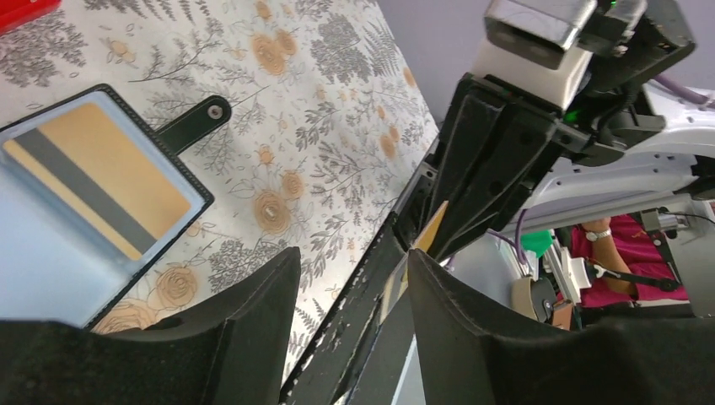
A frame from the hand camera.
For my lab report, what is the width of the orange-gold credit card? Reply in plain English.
In reality, the orange-gold credit card is 5.5 cm wide.
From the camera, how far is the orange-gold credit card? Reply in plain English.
The depth of the orange-gold credit card is 20.3 cm.
